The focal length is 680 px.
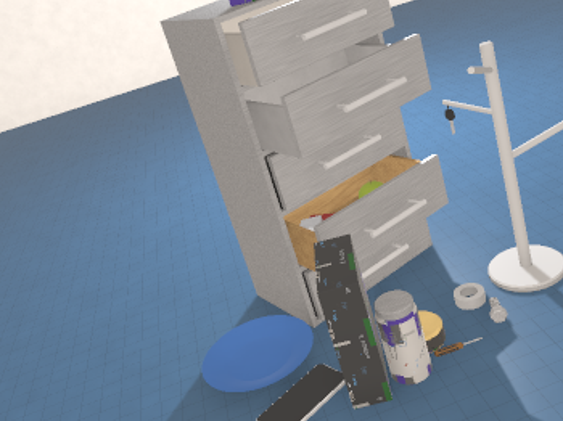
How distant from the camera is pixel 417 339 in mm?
1062

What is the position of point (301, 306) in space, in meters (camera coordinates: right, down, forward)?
(0.039, 0.182, 1.314)

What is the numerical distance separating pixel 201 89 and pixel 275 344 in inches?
19.43

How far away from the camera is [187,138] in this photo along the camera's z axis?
8.870ft

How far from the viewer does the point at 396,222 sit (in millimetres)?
1199

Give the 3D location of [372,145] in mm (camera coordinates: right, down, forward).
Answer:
(174, -124, 1289)

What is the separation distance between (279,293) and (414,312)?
1.266 feet

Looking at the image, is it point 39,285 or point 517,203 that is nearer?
point 517,203

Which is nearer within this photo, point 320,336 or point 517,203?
point 517,203

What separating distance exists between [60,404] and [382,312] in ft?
2.224

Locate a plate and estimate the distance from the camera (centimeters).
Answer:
[258, 354], 128.7 centimeters

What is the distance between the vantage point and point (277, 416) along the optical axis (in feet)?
3.659

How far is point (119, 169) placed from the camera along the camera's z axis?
259.4 centimetres

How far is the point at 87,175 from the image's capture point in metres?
2.638

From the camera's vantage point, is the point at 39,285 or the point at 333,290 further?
the point at 39,285

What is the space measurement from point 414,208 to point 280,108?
1.068 feet

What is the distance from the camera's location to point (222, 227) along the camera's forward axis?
185.0 centimetres

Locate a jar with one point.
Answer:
[402, 336]

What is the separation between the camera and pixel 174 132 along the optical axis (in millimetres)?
2843
